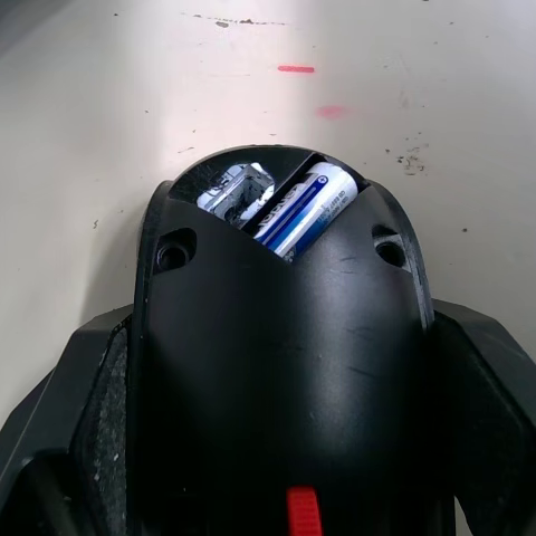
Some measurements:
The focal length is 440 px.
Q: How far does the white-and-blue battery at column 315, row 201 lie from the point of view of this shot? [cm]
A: 9.1 cm.
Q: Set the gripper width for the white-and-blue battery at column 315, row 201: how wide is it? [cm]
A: 1.1 cm.
